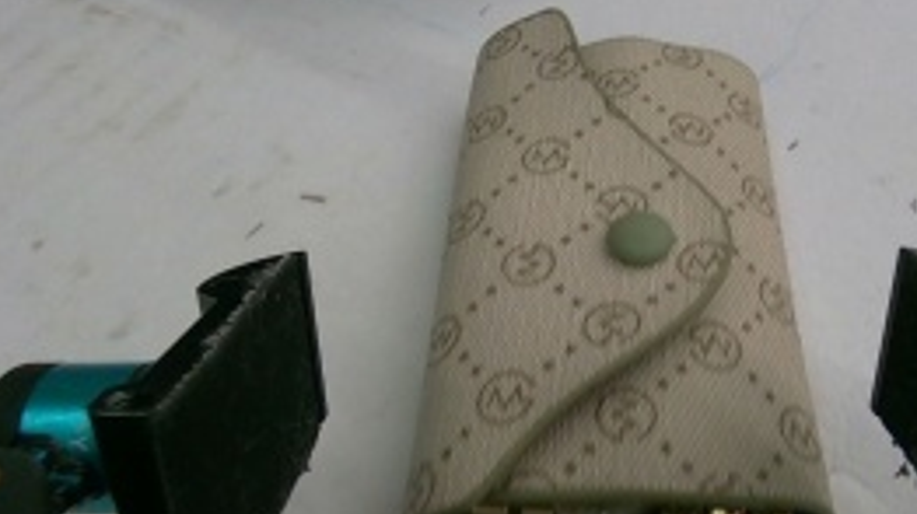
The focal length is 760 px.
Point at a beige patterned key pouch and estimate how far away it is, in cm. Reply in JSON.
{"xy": [617, 452], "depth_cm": 10.4}
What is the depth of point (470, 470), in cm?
10.0
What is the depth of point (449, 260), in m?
0.126
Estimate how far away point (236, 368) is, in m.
0.081
